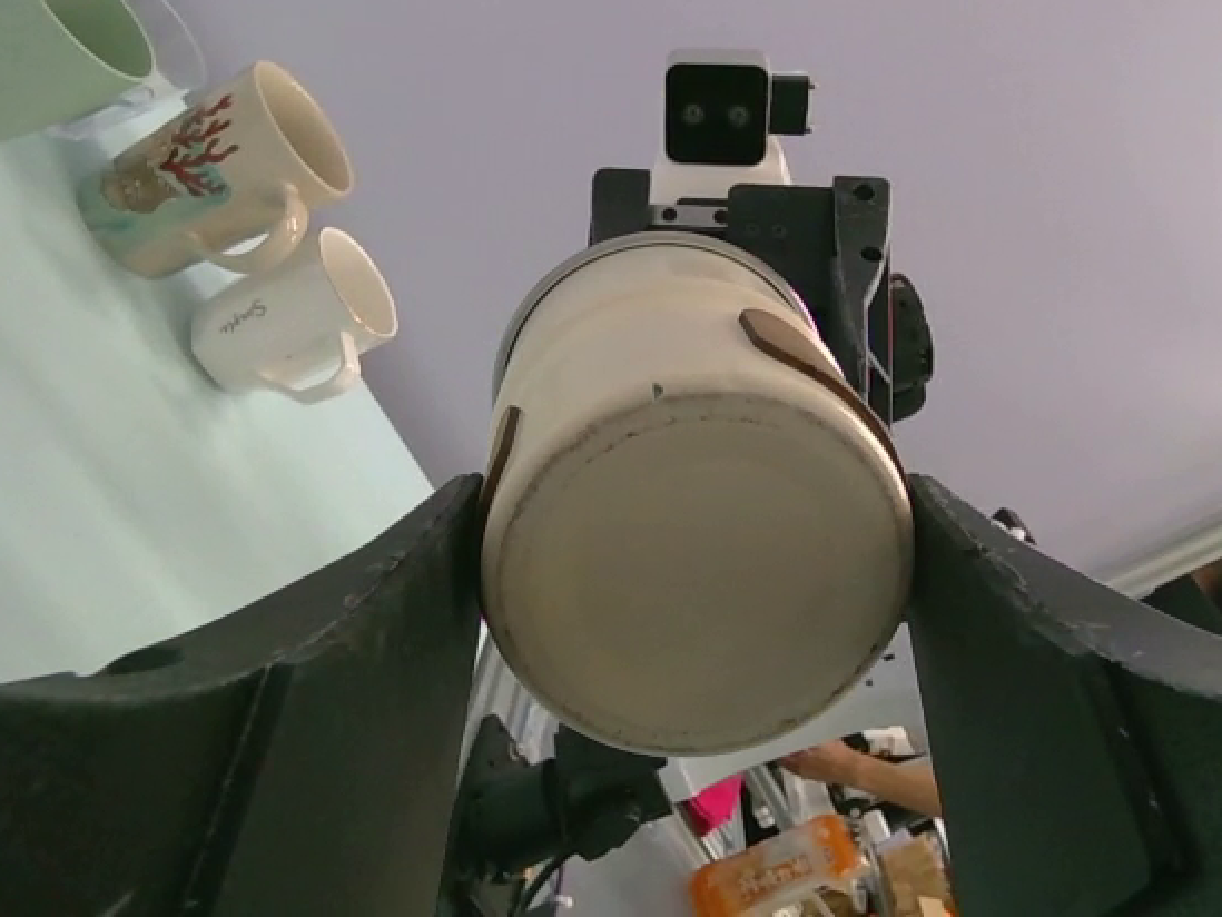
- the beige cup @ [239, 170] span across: 10 cm
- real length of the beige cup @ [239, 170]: 16 cm
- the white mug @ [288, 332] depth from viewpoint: 55 cm
